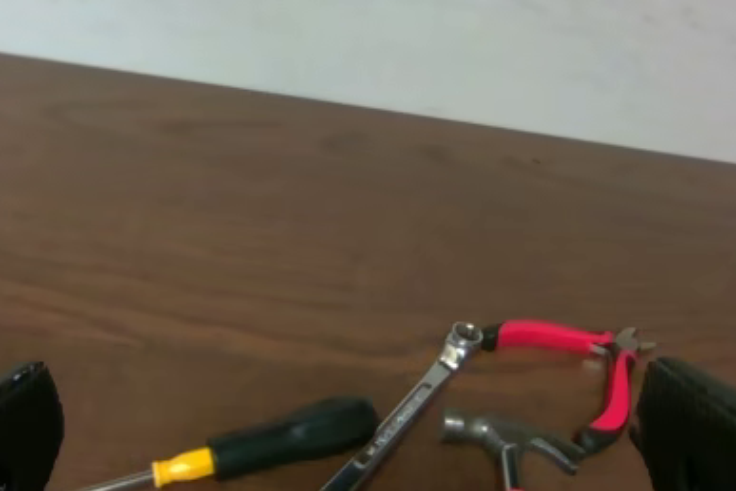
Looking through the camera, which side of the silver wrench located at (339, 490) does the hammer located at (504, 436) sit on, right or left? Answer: right
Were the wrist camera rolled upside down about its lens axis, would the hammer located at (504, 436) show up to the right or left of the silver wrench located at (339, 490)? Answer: left
